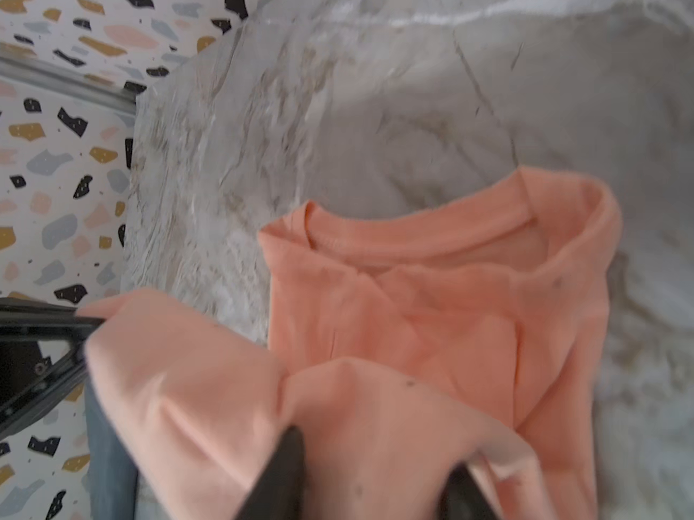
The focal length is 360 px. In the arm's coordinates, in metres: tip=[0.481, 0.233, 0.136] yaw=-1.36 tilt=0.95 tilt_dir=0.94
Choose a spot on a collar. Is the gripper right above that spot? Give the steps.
Collar: at (419, 249)
Spot straight below the gripper: (359, 444)
Error right in the picture ~ -0.042 m (measured parallel to the ground, though from here the point appears right of the landing spot)
Error up in the picture ~ 0.064 m
Picture right, in the arm's axes = (cos(yaw), sin(yaw)) = (cos(-1.36), sin(-1.36)) = (0.209, -0.978)
Picture up, in the arm's axes = (-sin(yaw), cos(yaw)) = (0.978, 0.209)
Move = error right * picture right + error up * picture up = -0.042 * (0.209, -0.978) + 0.064 * (0.978, 0.209) = (0.054, 0.054) m
Goal = tip + move = (0.481, 0.233) + (0.054, 0.054) = (0.535, 0.287) m
Distance to move = sqrt(0.054**2 + 0.054**2) = 0.076 m
Lined up (within 0.02 m)? 0.076 >= 0.02, so no
